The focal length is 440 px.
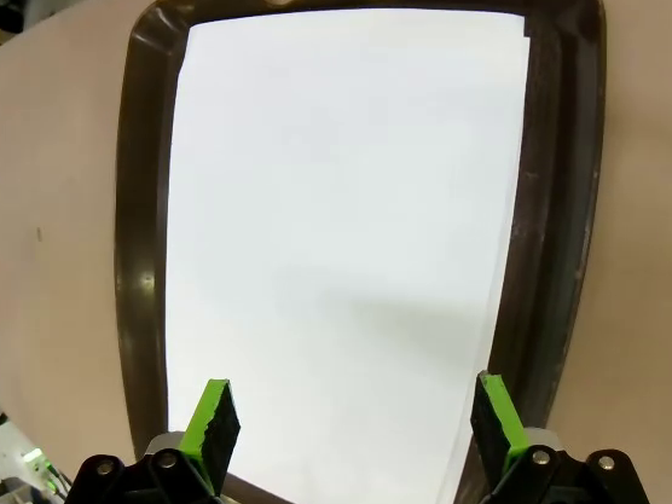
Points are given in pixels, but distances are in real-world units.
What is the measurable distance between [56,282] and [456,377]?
0.40 meters

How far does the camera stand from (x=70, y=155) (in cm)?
34.9

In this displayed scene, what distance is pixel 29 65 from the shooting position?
0.39 metres

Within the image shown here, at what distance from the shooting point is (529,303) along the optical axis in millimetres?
191

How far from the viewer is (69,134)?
348 mm

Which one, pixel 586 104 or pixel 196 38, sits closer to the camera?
pixel 586 104

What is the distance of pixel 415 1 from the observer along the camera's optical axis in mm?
193

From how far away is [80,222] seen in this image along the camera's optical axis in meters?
0.35

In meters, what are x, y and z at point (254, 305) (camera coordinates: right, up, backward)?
(-0.050, -0.033, -0.264)

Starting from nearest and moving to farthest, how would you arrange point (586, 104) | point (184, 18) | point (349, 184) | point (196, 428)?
point (196, 428), point (586, 104), point (349, 184), point (184, 18)

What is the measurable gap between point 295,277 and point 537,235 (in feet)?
0.43

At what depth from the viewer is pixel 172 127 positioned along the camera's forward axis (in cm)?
27.4

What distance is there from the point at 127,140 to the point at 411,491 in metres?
0.29

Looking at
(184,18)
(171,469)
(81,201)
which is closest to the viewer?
(171,469)

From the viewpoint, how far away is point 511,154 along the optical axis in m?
0.19

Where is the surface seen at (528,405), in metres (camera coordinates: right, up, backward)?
(0.094, -0.075, -0.190)

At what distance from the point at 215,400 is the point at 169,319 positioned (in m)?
0.20

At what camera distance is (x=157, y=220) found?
0.29 m

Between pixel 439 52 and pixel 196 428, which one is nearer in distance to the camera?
pixel 196 428

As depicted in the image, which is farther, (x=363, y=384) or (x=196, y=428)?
(x=363, y=384)

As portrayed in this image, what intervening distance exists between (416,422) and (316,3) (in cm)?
24.1

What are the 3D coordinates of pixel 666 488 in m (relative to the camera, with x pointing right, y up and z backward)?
(0.184, -0.134, -0.167)

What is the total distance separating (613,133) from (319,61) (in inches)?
6.10
